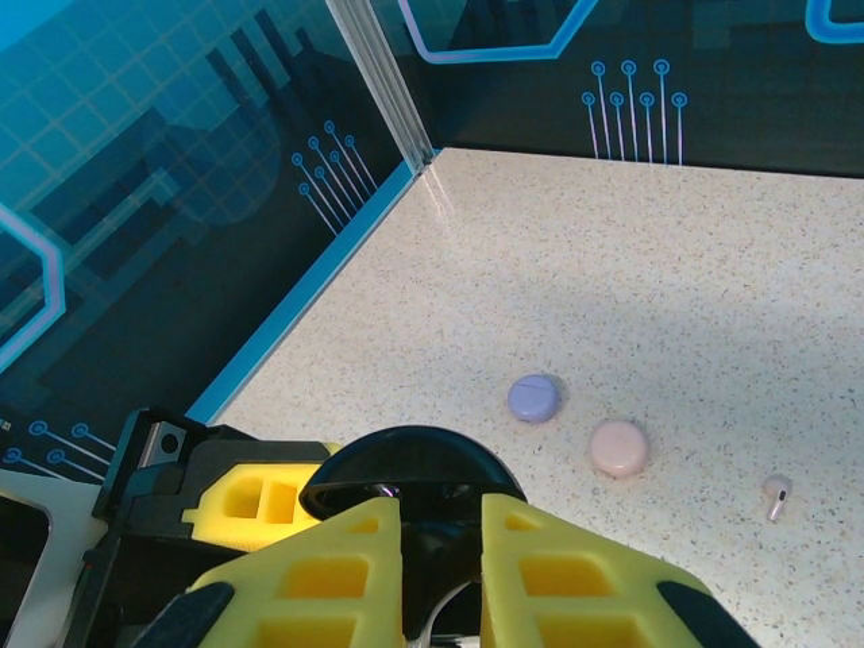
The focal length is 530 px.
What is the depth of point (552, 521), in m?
0.079
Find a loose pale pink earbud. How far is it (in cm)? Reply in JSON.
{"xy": [776, 496], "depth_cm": 39.3}
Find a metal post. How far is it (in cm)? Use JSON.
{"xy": [385, 81], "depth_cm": 81.0}
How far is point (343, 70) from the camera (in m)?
0.775
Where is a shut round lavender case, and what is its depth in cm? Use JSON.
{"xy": [533, 397], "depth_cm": 50.5}
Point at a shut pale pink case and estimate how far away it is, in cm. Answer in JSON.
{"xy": [618, 447], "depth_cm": 44.7}
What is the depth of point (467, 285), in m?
0.658
